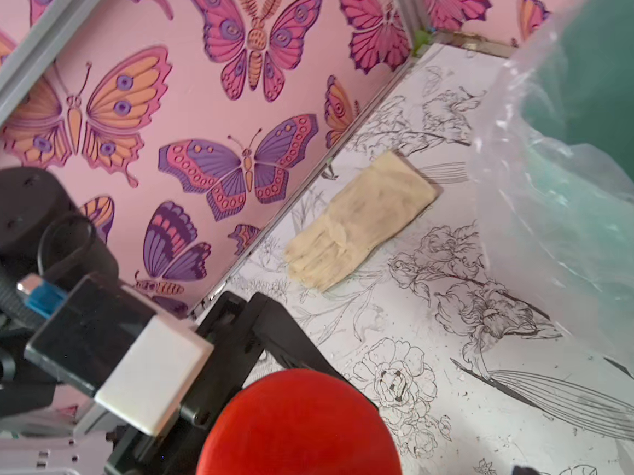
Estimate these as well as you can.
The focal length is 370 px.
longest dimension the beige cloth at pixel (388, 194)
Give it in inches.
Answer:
9.5 in
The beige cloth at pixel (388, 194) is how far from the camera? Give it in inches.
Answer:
22.3 in
